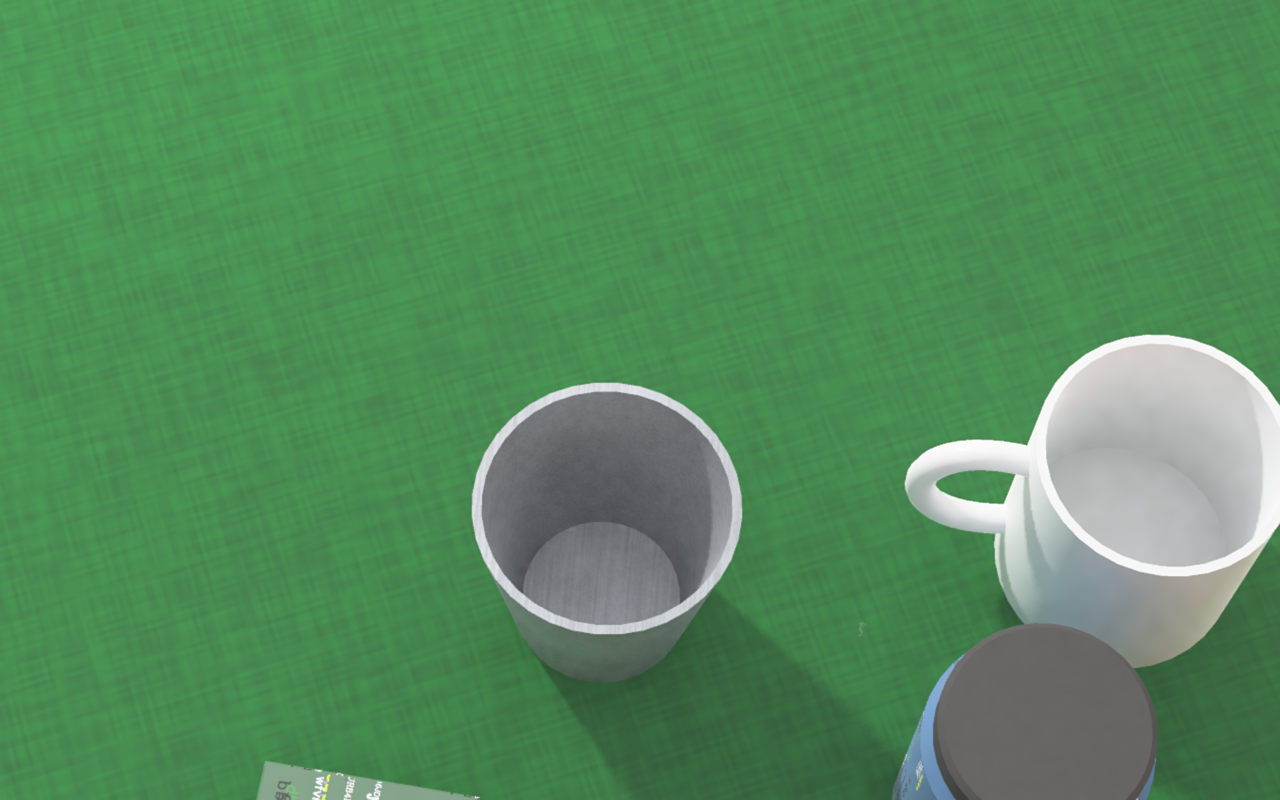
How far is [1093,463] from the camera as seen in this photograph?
40.98 inches

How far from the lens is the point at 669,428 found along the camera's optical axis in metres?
0.96

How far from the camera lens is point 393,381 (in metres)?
1.05

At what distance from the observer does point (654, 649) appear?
96.9 centimetres

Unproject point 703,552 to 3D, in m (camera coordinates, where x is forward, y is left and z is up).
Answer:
(0.981, -0.021, -0.050)

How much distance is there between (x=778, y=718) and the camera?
1.00 metres

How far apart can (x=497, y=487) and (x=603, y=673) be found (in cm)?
7.9

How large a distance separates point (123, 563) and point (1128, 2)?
16.84 inches

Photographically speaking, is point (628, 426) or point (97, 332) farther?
point (97, 332)

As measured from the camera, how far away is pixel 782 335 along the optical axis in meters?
1.06

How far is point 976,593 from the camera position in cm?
102.5

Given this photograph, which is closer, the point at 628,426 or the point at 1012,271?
the point at 628,426

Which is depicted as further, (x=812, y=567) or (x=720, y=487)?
(x=812, y=567)

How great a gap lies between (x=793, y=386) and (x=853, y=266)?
0.05 m

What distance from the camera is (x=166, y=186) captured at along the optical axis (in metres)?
1.08

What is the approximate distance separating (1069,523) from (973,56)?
0.24m

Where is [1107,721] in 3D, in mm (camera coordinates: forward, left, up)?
(894, -140, -97)
